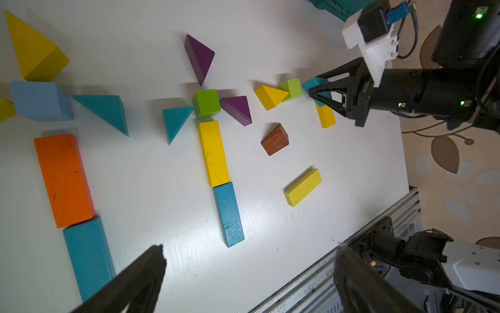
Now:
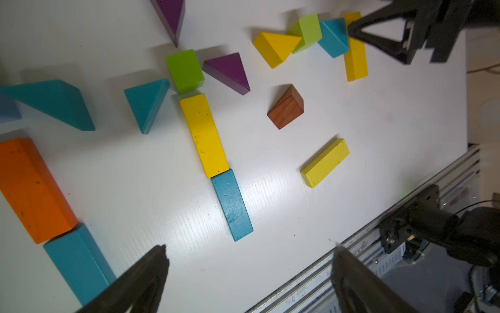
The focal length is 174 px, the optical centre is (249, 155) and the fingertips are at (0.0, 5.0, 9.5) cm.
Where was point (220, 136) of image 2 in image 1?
[225, 154]
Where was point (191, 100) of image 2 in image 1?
[207, 124]
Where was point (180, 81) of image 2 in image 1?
[204, 109]
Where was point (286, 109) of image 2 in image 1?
[276, 140]
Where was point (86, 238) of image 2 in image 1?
[100, 229]
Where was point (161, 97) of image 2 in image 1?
[187, 118]
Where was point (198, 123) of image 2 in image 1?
[210, 142]
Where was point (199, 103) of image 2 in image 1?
[212, 127]
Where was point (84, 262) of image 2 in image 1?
[94, 251]
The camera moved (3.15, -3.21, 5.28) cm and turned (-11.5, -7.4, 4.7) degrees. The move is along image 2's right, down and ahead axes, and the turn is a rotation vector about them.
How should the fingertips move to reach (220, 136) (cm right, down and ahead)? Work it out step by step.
Same point in image 1: (225, 154)
Lens distortion: small
With the camera's turn undone = (225, 154) rotated by (11.5, 7.4, -4.7) degrees = (246, 120)
Disparity in x = 246 − 220 = 26 px
Pixels from centre = 246 − 249 = -3 px
Depth = (focal length × move right − pixels from centre × move ahead) / disparity = (174 × 3.15 − (-3) × 5.28) / 26 = (548.1 − (-15.84)) / 26 = 563.94 / 26 = 21.7 cm
Right of the camera = (x − centre x) × depth / focal length = (220 − 249) × 21.7 / 174 = -3.6 cm
Down from the camera = (y − centre y) × depth / focal length = (136 − 155) × 21.7 / 174 = -2.4 cm
From the fingertips = (right, down, depth) − fingertips = (-3.6, -2.4, 21.7) − (0.0, 5.0, 9.5) = (-3.6, -7.4, 12.2) cm
Between the fingers? no
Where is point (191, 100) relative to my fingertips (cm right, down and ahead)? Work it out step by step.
Same point in image 1: (207, 124)
Lens distortion: small
With the camera's turn undone = (207, 124) rotated by (11.5, 7.4, -4.7) degrees = (225, 90)
Disparity in x = 225 − 191 = 34 px
Pixels from centre = 225 − 249 = -24 px
Depth = (focal length × move right − pixels from centre × move ahead) / disparity = (174 × 3.15 − (-24) × 5.28) / 34 = (548.1 − (-126.72)) / 34 = 674.82 / 34 = 19.8 cm
Right of the camera ≈ -6.7 cm
Down from the camera ≈ -5.9 cm
From the fingertips = (right, down, depth) − fingertips = (-6.7, -5.9, 19.8) − (0.0, 5.0, 9.5) = (-6.7, -10.9, 10.3) cm
Between the fingers? no
